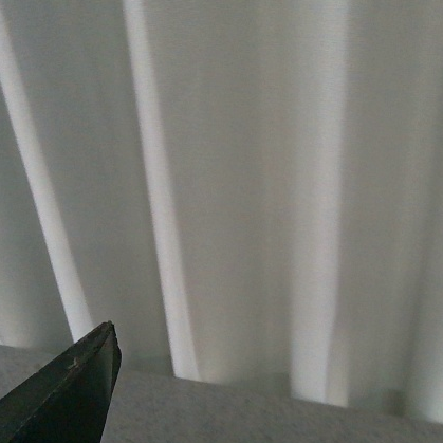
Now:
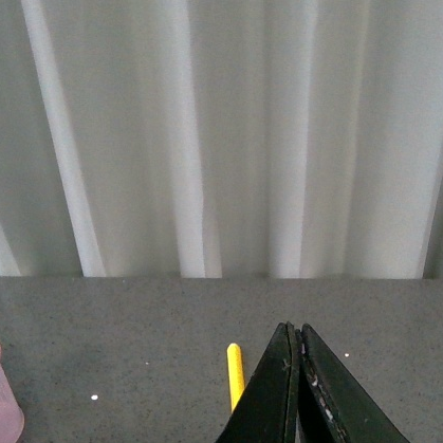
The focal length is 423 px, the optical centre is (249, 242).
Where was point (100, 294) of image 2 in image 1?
[190, 410]
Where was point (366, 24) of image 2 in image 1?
out of view
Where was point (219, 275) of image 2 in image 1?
[343, 403]
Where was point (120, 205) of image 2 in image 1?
[224, 300]
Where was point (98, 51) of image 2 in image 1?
[215, 115]
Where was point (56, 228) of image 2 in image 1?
[150, 313]
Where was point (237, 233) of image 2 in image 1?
[373, 350]
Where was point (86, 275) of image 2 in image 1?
[176, 375]
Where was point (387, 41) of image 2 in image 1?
out of view
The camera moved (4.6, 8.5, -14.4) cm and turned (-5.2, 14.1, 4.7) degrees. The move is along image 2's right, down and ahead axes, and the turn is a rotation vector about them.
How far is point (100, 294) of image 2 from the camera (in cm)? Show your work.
In image 1: (190, 410)
Lens distortion: small
Without the rotation = (190, 410) rotated by (5.2, -14.1, -4.7) degrees = (95, 385)
Shift in y = 385 − 294 = 91 px
Pixels from centre = 385 − 242 = 143 px
Depth = (focal length × move down − pixels from centre × move ahead) / shift = (423 × 8.5 − 143 × (-14.4)) / 91 = (3595.5 − (-2059.2)) / 91 = 5654.7 / 91 = 62.1 cm
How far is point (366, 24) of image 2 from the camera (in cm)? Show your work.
In image 1: out of view, so can't triangulate
Estimated depth ≈ 50.0 cm
